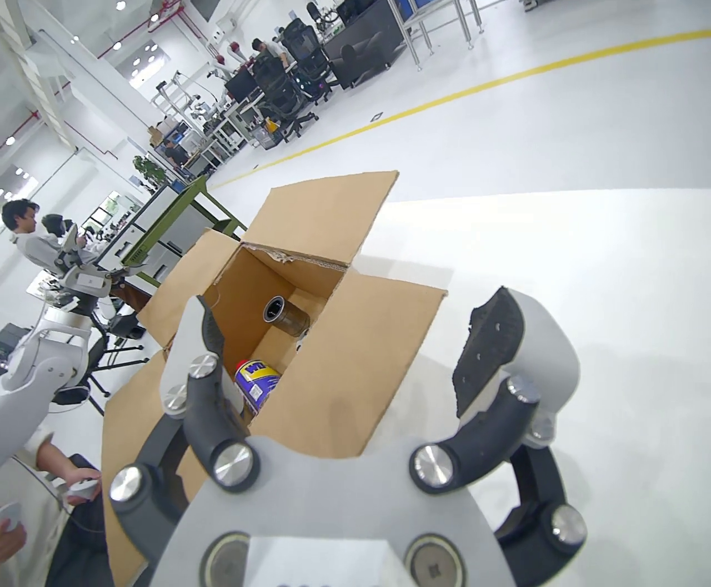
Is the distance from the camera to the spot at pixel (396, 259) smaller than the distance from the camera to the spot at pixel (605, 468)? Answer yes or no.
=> no
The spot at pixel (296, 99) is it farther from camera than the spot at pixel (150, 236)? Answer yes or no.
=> yes
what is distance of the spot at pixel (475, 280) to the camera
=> 0.35 metres
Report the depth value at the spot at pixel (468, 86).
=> 1.88 metres
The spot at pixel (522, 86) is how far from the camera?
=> 1.49 metres
